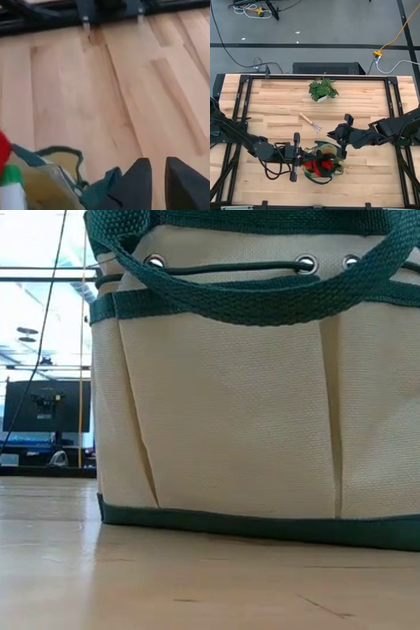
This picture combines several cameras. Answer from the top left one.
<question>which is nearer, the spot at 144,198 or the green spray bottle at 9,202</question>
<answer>the spot at 144,198</answer>
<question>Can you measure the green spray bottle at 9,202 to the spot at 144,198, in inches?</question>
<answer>around 5.5 in</answer>
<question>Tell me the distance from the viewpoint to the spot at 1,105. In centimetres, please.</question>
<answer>around 46.3 cm</answer>
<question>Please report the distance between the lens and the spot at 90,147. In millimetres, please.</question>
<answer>around 401 mm</answer>
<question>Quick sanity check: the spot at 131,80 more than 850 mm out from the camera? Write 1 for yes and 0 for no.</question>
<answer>0</answer>
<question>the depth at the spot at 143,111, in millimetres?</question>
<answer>around 436 mm</answer>
